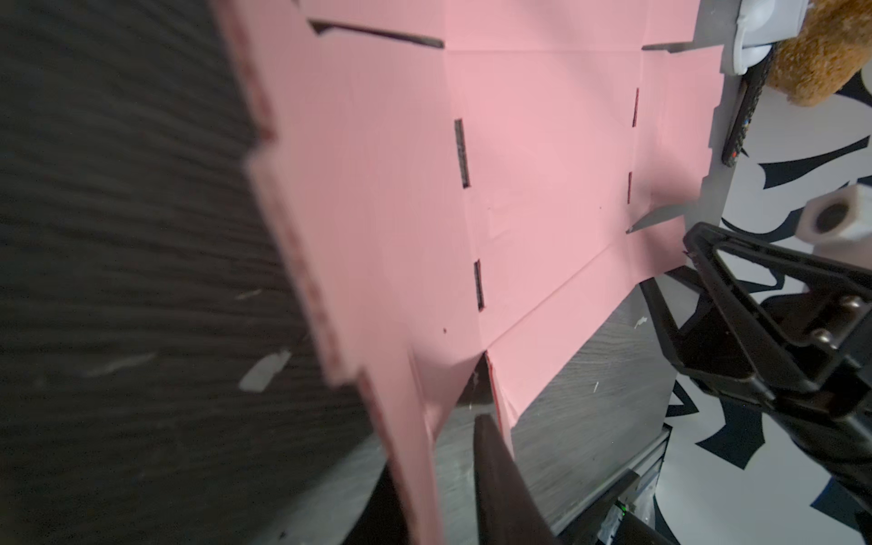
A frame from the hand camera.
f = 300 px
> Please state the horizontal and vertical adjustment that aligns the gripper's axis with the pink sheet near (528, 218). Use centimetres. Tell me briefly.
Shift 3.3 cm right and 4.8 cm up.
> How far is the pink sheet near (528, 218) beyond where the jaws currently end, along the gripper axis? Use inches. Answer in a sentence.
Only counting the approach direction, the pink sheet near (528, 218) is forward of the fingertip plane by 2.0 in.
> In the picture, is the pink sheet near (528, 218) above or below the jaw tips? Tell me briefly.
The pink sheet near (528, 218) appears above the jaw tips in the picture.
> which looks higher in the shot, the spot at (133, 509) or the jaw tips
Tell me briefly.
The jaw tips are higher in the shot.
